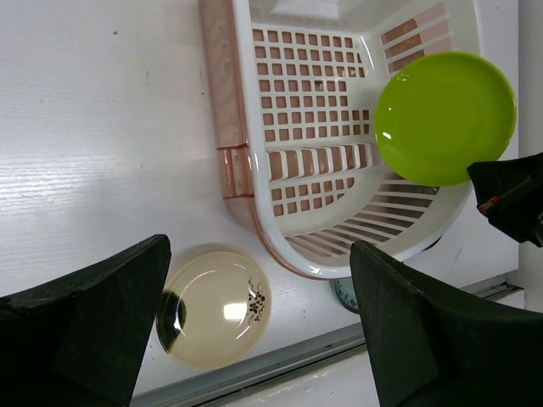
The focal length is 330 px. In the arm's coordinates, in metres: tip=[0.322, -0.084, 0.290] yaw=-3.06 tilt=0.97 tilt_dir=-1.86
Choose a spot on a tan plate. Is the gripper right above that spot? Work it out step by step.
Tan plate: at (215, 303)
Spot straight below the gripper: (156, 219)
Gap right in the image ≈ 0.074 m
Gap up in the image ≈ -0.110 m
Image right, in the arm's axes = (cos(yaw), sin(yaw)) = (cos(-3.06), sin(-3.06)) = (-0.997, -0.082)
Image up, in the arm's axes = (-sin(yaw), cos(yaw)) = (0.082, -0.997)
Move = gap right × image right + gap up × image up = 0.074 × (-0.997, -0.082) + (-0.110) × (0.082, -0.997) = (-0.083, 0.104) m
Target = tip + move = (0.322, -0.084) + (-0.083, 0.104) = (0.239, 0.020) m
Distance to move = √((-0.083)² + 0.104²) = 0.133 m
Lined up (within 0.02 m)? 0.133 ≥ 0.02, so no
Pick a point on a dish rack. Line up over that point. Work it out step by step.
Dish rack: at (300, 69)
Spot straight below the gripper: (156, 219)
Gap right in the image ≈ 0.190 m
Gap up in the image ≈ 0.208 m
Image right, in the arm's axes = (cos(yaw), sin(yaw)) = (cos(-3.06), sin(-3.06)) = (-0.997, -0.082)
Image up, in the arm's axes = (-sin(yaw), cos(yaw)) = (0.082, -0.997)
Move = gap right × image right + gap up × image up = 0.190 × (-0.997, -0.082) + 0.208 × (0.082, -0.997) = (-0.172, -0.223) m
Target = tip + move = (0.322, -0.084) + (-0.172, -0.223) = (0.150, -0.307) m
Distance to move = √((-0.172)² + (-0.223)²) = 0.282 m
Lined up to begin with (within 0.02 m)? 0.282 ≥ 0.02, so no
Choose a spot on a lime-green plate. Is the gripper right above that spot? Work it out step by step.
Lime-green plate: at (445, 114)
Spot straight below the gripper: (156, 219)
Gap right in the image ≈ 0.302 m
Gap up in the image ≈ 0.126 m
Image right, in the arm's axes = (cos(yaw), sin(yaw)) = (cos(-3.06), sin(-3.06)) = (-0.997, -0.082)
Image up, in the arm's axes = (-sin(yaw), cos(yaw)) = (0.082, -0.997)
Move = gap right × image right + gap up × image up = 0.302 × (-0.997, -0.082) + 0.126 × (0.082, -0.997) = (-0.291, -0.150) m
Target = tip + move = (0.322, -0.084) + (-0.291, -0.150) = (0.031, -0.234) m
Distance to move = √((-0.291)² + (-0.150)²) = 0.327 m
Lined up (within 0.02 m)? 0.327 ≥ 0.02, so no
